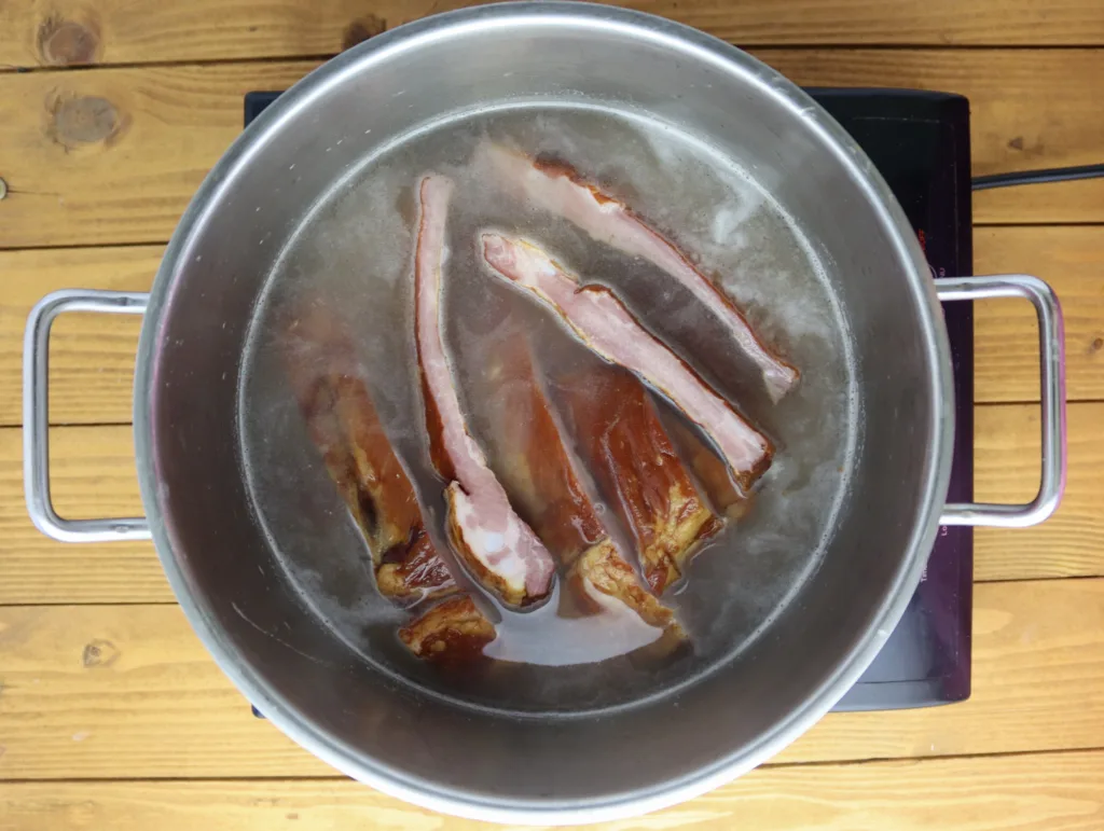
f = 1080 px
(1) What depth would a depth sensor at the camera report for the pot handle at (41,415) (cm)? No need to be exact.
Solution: 44 cm.
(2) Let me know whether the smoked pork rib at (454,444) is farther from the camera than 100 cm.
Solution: No.
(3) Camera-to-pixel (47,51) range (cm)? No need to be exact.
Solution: 56 cm.
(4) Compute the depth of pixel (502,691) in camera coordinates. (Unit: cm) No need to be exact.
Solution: 53 cm.
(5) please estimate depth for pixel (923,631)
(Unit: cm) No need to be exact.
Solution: 52 cm.
